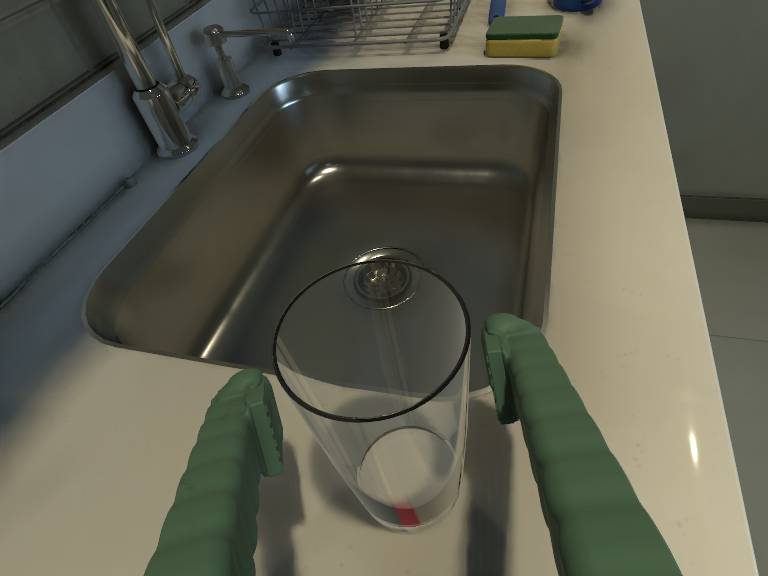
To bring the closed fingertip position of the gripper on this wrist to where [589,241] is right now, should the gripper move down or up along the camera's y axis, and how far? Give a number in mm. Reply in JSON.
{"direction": "up", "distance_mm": 85}

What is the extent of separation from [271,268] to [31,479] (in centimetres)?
39.6

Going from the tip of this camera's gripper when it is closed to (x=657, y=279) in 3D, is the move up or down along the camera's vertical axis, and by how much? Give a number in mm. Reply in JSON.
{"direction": "up", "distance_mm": 52}

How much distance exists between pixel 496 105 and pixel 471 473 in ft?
1.80

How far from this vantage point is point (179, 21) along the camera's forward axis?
0.64 meters

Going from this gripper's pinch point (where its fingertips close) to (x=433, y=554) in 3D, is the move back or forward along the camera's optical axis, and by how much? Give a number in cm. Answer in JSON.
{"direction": "forward", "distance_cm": 2.5}

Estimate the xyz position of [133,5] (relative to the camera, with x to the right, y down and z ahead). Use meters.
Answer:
(-0.309, -0.349, 0.583)

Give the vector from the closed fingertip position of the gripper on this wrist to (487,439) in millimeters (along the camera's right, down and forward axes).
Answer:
(66, 48, 64)

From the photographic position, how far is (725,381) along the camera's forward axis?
48.40 inches

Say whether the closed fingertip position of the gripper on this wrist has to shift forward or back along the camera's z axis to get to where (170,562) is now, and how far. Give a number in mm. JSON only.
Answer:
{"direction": "back", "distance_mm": 125}

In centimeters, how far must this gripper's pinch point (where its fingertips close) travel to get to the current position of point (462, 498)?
9.8

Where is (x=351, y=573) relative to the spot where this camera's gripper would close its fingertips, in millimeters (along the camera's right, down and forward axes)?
(-16, 108, 25)

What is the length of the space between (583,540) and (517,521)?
0.20 metres

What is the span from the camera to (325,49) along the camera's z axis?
0.77 metres

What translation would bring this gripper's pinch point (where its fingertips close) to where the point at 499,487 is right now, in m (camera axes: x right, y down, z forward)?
(0.068, 0.069, 0.044)

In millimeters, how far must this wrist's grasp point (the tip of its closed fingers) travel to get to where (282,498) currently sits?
117

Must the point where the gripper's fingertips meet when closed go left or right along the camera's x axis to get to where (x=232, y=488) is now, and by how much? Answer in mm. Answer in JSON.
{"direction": "left", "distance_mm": 42}

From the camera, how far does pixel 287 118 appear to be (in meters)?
0.73

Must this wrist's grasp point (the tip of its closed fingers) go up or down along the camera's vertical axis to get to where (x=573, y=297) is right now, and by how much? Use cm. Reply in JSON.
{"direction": "up", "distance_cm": 3.9}

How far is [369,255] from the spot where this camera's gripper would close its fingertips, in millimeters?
451
